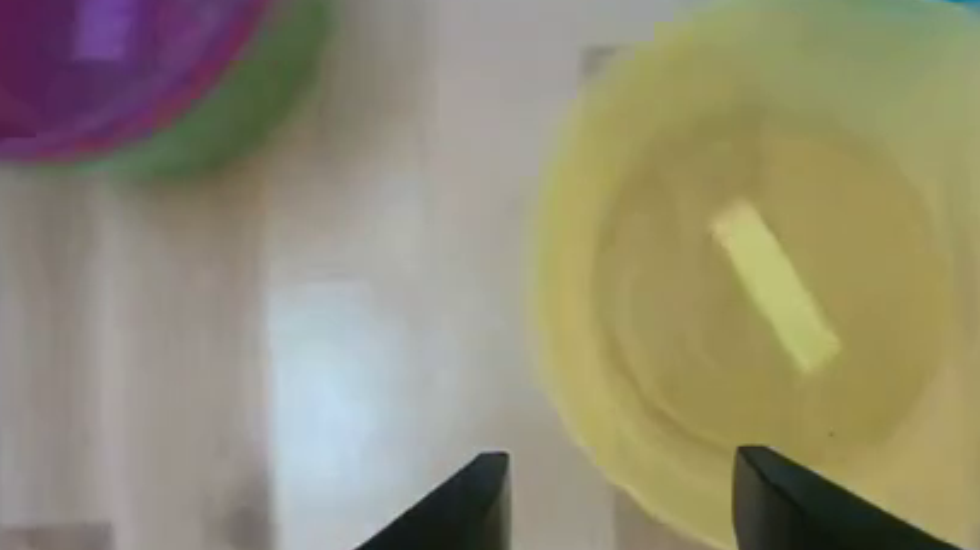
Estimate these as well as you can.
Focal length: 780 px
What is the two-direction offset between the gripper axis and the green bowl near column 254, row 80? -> To center the green bowl near column 254, row 80 on the tool axis, the gripper moves 3.2 inches to the left and 2.0 inches up.
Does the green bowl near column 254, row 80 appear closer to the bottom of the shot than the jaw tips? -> No.
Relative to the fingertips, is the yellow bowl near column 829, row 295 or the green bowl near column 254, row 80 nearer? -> For the yellow bowl near column 829, row 295 versus the green bowl near column 254, row 80, the item nearer the tool tip is the yellow bowl.
